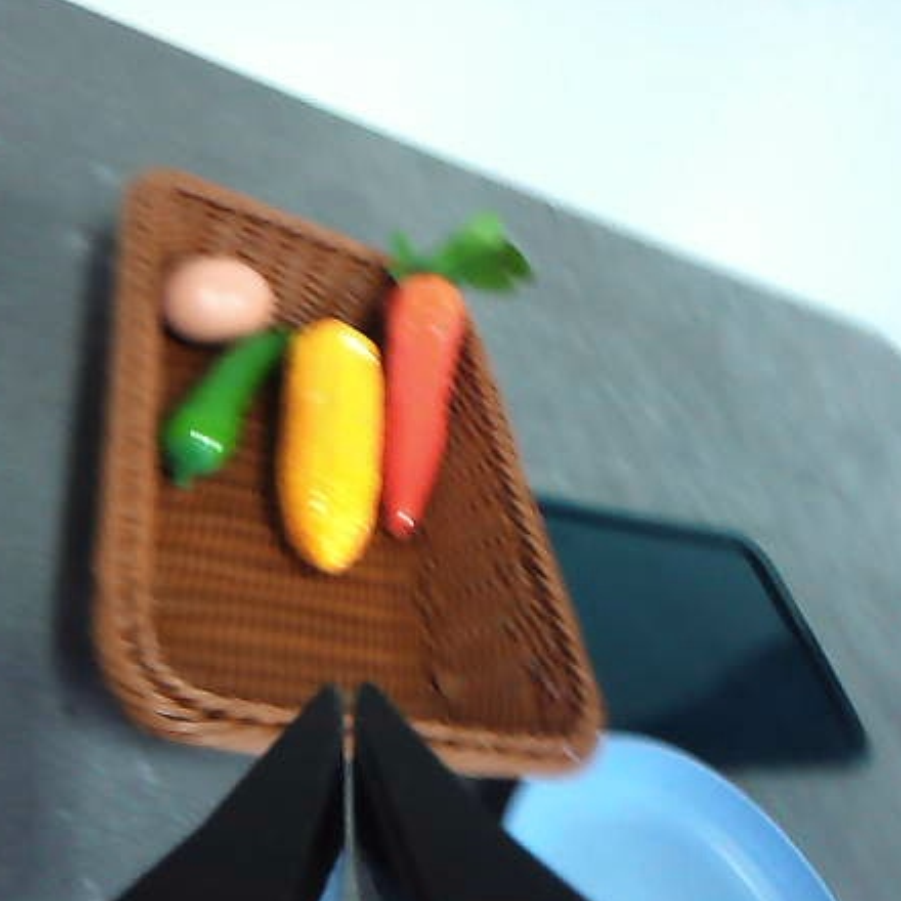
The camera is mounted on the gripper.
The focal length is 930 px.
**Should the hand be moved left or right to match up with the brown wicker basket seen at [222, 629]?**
left

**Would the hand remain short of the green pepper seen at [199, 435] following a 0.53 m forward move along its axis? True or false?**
false

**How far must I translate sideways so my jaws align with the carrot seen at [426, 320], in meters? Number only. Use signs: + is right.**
0.038

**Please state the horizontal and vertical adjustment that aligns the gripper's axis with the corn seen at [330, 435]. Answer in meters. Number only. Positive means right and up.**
-0.009, -0.048

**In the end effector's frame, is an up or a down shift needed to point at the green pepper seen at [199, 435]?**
down

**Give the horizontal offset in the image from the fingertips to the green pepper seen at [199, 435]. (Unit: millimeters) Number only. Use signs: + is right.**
-63

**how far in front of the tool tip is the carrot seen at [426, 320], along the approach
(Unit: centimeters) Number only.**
36.4

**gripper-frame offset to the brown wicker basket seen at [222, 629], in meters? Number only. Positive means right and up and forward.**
-0.051, -0.108, 0.214

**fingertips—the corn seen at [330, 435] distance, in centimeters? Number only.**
28.0

